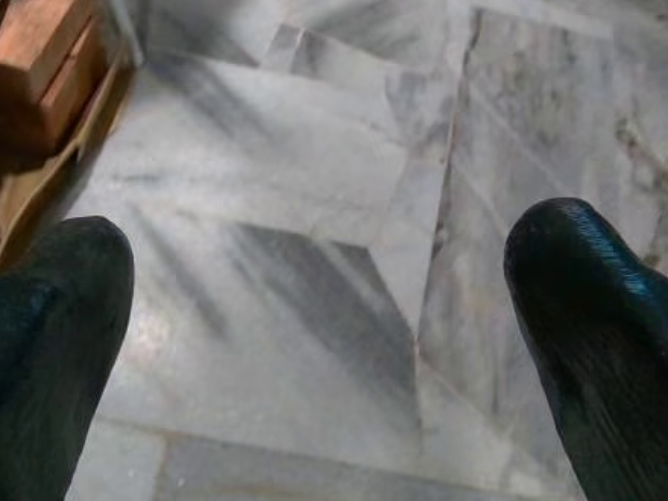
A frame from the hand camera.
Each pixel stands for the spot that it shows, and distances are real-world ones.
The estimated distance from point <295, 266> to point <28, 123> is 42.4 centimeters.
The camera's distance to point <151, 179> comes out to 91.1 centimeters.
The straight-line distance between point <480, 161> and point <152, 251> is 56.7 centimeters.
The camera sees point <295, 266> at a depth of 90.1 centimeters.
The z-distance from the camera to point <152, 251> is 86.0 centimeters.
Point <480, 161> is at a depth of 107.4 centimeters.
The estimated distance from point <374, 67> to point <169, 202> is 46.8 centimeters.
